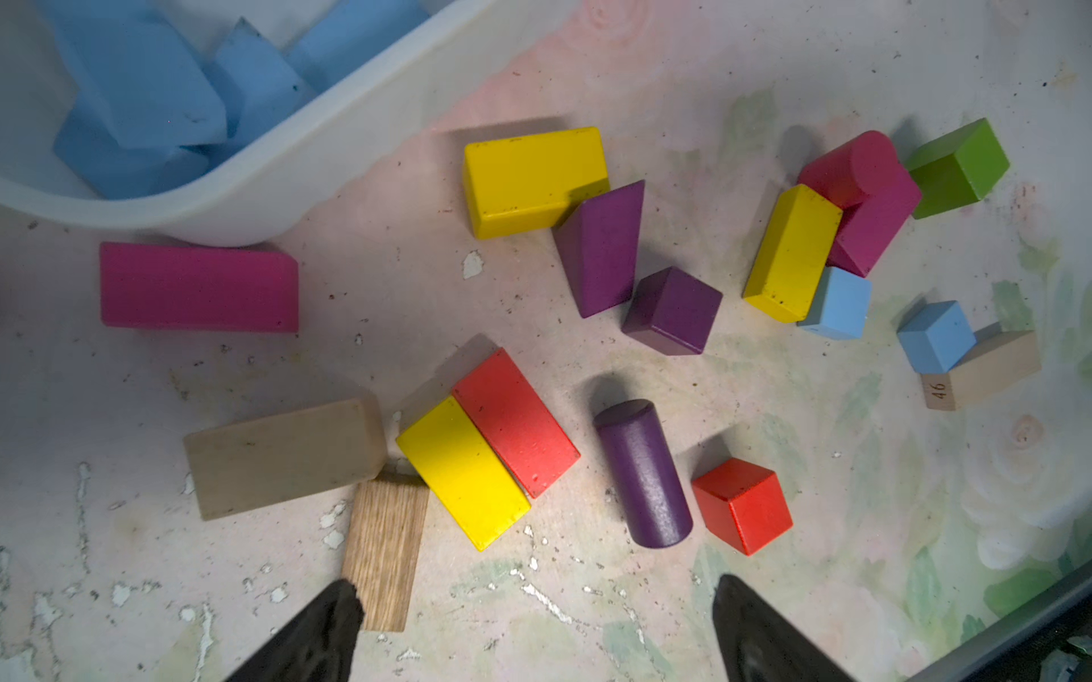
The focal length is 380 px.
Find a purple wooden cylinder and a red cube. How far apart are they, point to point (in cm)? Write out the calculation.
Purple wooden cylinder: at (643, 472), depth ≈ 16.8 cm
Red cube: at (742, 504), depth ≈ 18.0 cm
Offset in the image plane ≈ 5.3 cm
Depth offset = 18.0 - 16.8 = 1.2 cm
Distance = √(offset in the image plane² + depth offset²) = √(5.3² + 1.2²) = 5.4 cm
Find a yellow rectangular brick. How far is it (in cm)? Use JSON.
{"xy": [790, 250], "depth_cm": 19.6}
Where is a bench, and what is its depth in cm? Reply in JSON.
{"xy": [590, 70], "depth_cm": 18.6}
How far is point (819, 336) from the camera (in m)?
0.22
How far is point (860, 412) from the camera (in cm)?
22.8
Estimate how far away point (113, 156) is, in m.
0.13
